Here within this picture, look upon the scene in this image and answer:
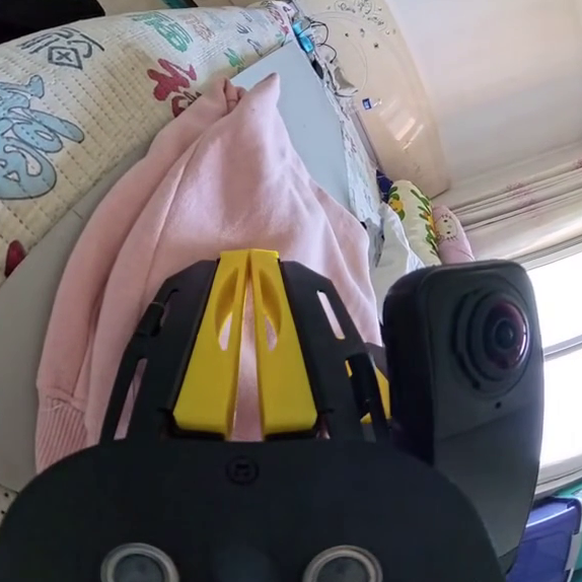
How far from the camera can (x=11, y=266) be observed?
0.333ft

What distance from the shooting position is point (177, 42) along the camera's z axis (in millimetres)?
265

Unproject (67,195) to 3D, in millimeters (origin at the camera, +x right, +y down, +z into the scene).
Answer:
(-137, -55, 133)

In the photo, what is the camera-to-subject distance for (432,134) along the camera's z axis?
6.782 feet

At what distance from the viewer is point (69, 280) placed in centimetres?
11.0

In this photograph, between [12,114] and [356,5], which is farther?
[356,5]

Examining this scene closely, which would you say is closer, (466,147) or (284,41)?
(284,41)

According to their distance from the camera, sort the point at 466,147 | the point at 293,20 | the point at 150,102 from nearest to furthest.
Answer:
the point at 150,102, the point at 293,20, the point at 466,147

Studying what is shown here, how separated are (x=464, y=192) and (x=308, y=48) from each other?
1.94 metres

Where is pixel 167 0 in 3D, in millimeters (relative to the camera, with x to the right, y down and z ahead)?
(-642, -1617, 941)

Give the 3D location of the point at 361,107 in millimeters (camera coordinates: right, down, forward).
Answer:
(505, -1174, 1607)

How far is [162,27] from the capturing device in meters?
0.25

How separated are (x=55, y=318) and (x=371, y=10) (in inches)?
92.42

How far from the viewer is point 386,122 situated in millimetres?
2005

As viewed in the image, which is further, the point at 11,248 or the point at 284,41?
the point at 284,41

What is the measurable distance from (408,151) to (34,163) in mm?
2677

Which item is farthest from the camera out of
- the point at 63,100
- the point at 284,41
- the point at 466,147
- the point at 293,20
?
the point at 466,147

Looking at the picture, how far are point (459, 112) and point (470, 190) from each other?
72.2 cm

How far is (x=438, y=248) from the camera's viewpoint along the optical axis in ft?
5.62

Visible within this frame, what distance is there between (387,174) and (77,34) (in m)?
2.66

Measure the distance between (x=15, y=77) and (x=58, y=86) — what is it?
0.04 m

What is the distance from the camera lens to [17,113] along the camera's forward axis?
9.8 centimetres

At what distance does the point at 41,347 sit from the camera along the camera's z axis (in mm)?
102
